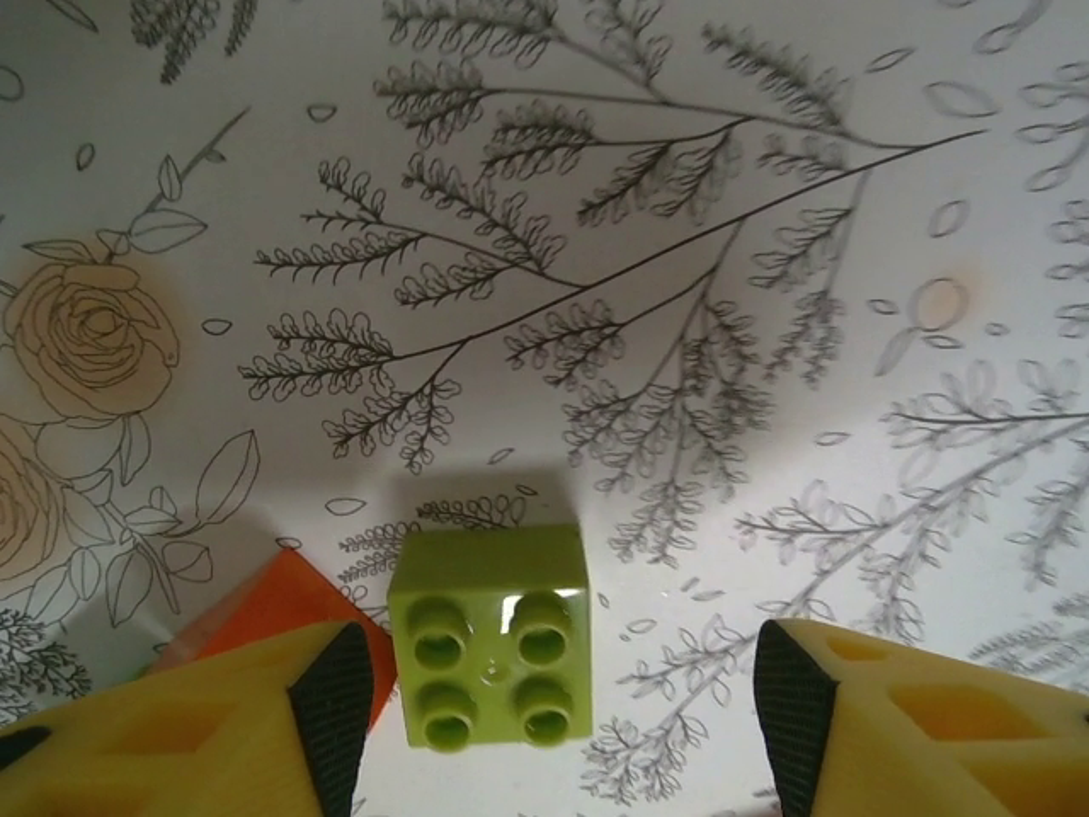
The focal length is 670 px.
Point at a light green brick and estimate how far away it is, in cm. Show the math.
Pixel: (490, 634)
Edge pixels: (485, 530), (496, 742)
Apparent size = √((496 − 485)² + (742 − 530)²) = 212 px
Actual size ≈ 3.5 cm
Distance from the camera = focal length × actual size ÷ apparent size = 670 × 3.5 ÷ 212 = 11.1 cm
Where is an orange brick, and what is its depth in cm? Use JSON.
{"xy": [273, 613], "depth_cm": 11.0}
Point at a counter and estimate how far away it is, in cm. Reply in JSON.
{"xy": [681, 205], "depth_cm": 10.3}
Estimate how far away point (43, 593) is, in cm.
12.1
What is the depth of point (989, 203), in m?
0.104
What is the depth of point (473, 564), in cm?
10.9
